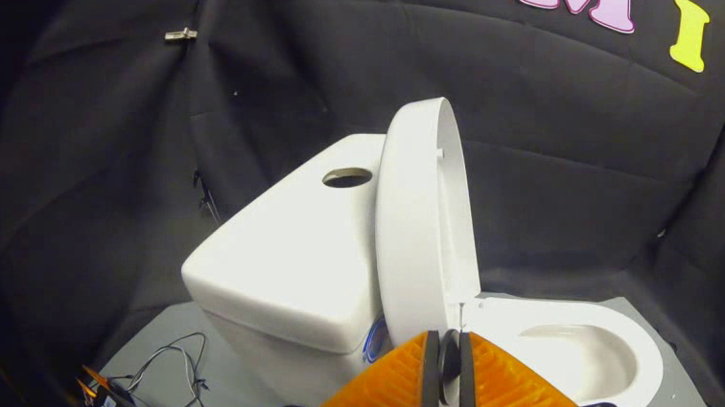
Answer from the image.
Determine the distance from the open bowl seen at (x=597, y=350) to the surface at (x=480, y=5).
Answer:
about 1024 millimetres
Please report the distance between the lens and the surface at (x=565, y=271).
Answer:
about 1037 millimetres
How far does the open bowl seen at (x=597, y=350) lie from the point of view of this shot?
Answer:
about 465 millimetres
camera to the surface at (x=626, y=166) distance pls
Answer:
about 709 millimetres
